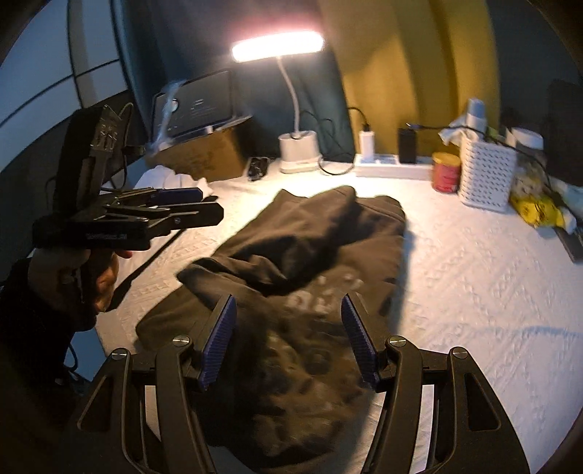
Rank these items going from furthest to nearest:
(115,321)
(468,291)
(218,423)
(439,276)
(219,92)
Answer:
(219,92) > (115,321) > (439,276) > (468,291) > (218,423)

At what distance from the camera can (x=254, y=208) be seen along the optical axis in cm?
40.6

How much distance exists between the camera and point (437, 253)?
0.780ft

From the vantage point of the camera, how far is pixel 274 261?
231mm

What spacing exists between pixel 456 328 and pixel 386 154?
15.36 inches

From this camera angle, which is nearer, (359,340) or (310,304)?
(359,340)

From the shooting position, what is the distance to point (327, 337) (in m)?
0.182

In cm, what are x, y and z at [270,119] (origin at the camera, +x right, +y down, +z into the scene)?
(-4.8, -30.1, 51.1)

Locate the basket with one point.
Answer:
(486,175)

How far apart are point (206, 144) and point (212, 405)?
50.9cm

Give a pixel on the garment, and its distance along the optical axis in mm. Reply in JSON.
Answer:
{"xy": [299, 255], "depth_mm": 227}

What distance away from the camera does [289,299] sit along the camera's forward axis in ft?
0.708

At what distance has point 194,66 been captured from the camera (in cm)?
47.4

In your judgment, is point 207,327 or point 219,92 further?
point 219,92

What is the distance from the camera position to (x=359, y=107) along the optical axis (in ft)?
1.299

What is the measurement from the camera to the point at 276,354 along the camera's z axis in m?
0.175

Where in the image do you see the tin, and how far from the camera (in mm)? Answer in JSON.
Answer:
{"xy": [445, 172], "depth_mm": 310}

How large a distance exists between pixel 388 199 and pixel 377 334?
250 millimetres

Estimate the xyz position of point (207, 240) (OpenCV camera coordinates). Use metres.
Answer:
(-0.139, 0.003, 0.362)

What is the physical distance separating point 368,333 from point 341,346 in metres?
0.113
